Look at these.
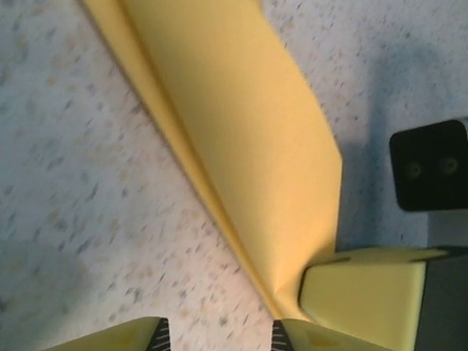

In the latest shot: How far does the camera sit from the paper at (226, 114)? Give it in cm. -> 11.7 cm
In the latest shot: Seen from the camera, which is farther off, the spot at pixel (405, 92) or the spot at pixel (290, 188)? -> the spot at pixel (405, 92)
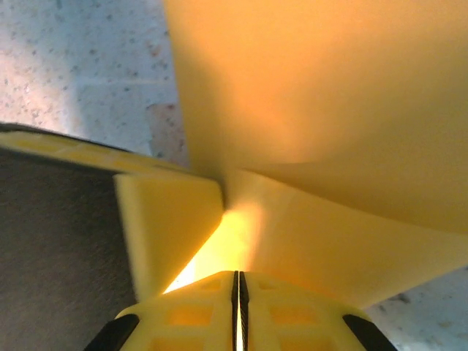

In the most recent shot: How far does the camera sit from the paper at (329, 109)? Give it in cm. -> 7.0 cm
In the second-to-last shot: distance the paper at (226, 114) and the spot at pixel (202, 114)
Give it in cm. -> 0.7 cm
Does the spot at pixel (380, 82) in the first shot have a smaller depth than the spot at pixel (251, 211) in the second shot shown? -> nope
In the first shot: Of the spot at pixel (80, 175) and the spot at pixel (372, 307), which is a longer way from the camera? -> the spot at pixel (372, 307)
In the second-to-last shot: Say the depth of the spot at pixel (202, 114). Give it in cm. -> 11.6 cm
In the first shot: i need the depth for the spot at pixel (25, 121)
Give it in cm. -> 8.8 cm
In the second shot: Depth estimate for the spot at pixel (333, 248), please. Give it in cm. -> 7.8 cm
